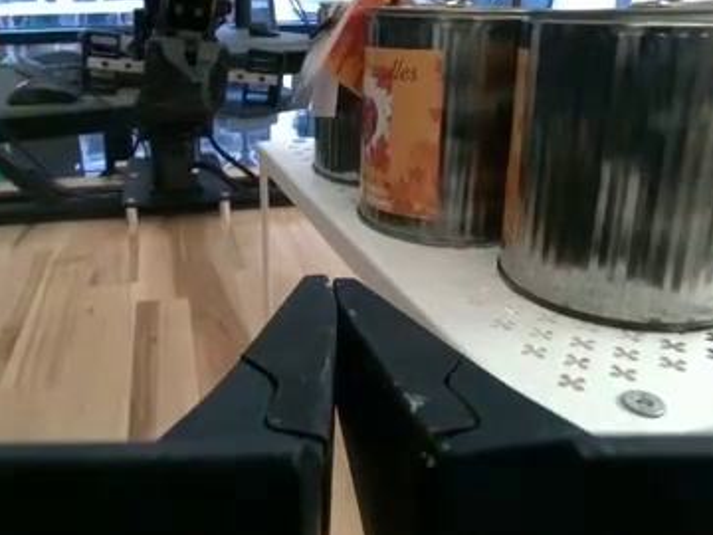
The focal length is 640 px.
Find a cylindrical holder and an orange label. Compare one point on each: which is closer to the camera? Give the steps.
Cylindrical holder: pixel (656, 80), depth ~ 17.2 cm
Orange label: pixel (401, 139), depth ~ 25.4 cm
Compare the depths: 17.2 < 25.4
Closer: cylindrical holder
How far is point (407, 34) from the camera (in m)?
0.24
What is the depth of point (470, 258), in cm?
24.5
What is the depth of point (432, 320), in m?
0.20
